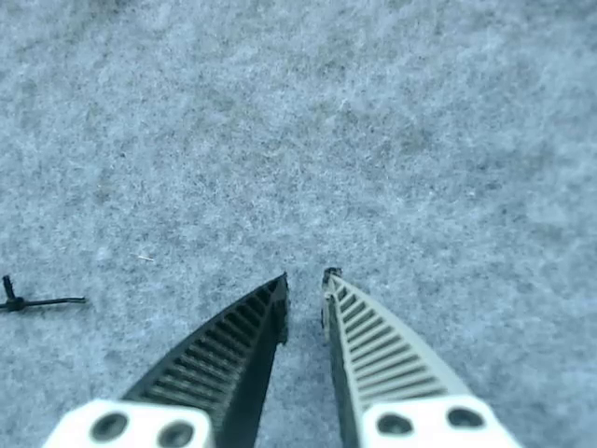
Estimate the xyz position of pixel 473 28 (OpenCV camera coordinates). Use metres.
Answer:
(0.050, -0.056, 0.121)

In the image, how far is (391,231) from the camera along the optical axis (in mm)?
126

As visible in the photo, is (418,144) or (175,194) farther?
(175,194)

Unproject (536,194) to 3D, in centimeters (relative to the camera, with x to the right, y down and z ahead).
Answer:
(6.5, -0.8, 11.5)

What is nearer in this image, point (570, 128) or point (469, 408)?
point (469, 408)

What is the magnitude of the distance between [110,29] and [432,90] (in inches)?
4.66

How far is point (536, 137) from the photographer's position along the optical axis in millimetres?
116

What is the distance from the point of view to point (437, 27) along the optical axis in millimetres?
123

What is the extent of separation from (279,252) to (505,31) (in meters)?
0.092

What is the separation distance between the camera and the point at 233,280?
14.1 cm

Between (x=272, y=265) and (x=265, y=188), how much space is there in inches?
1.00

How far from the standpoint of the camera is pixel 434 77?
0.406 feet

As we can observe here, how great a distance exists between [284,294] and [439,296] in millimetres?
45

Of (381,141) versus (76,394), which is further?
(76,394)

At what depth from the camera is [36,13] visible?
0.168 m

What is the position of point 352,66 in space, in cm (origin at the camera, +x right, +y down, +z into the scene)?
(1.7, -4.9, 13.1)

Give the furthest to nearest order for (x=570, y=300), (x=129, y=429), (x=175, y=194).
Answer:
(x=175, y=194), (x=570, y=300), (x=129, y=429)

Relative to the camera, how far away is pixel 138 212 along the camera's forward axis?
0.152 meters

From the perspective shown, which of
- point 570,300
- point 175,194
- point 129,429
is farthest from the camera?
point 175,194

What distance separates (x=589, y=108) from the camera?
0.112 metres

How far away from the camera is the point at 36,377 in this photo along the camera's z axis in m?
0.164

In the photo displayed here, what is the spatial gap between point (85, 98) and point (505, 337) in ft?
0.537

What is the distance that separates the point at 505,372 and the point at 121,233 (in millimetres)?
132
